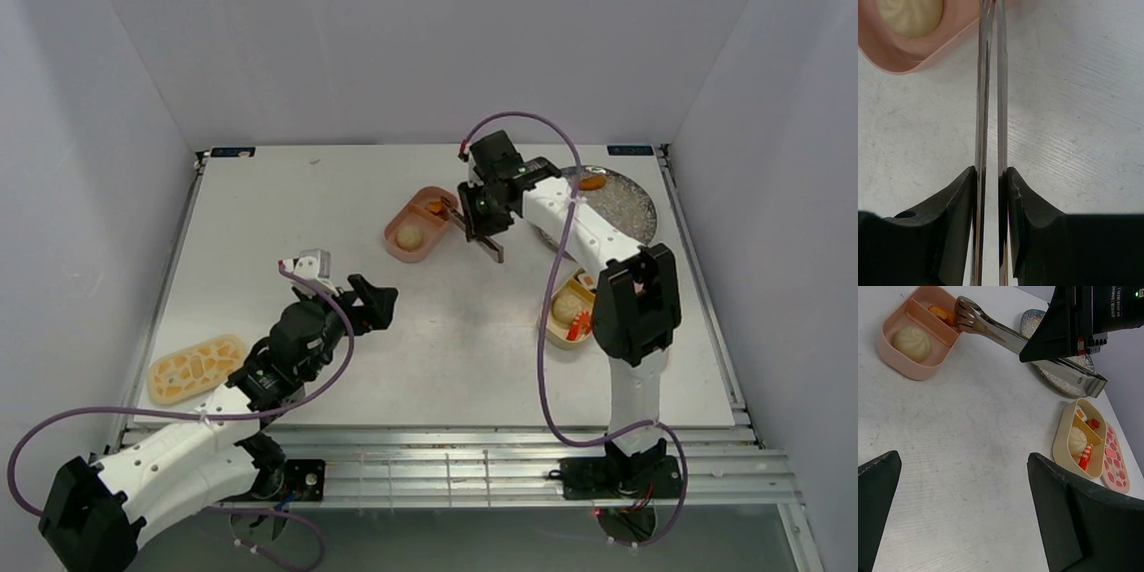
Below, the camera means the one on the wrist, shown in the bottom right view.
Query: Tell me how much farther the gripper must advance to line up with the pink tray at (904,369).
Result: 8.4 inches along the approach axis.
Query: How should I move, left or right, to get my gripper in line with the pink tray at (904,369)?
Result: Left for the pink tray at (904,369).
